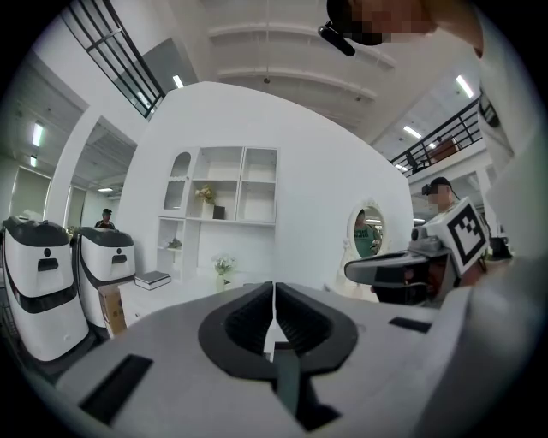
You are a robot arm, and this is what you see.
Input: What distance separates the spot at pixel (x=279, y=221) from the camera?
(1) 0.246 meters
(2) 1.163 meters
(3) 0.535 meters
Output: (2)
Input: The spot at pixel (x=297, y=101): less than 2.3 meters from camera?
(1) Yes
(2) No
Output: (2)
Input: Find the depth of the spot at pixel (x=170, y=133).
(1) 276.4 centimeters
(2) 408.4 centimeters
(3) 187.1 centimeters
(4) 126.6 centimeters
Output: (4)
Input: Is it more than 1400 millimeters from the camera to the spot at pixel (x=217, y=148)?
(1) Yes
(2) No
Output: (2)
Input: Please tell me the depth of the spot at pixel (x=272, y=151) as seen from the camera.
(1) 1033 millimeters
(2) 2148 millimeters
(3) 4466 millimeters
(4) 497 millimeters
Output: (1)
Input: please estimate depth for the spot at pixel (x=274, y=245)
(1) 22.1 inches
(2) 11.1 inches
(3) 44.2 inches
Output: (3)
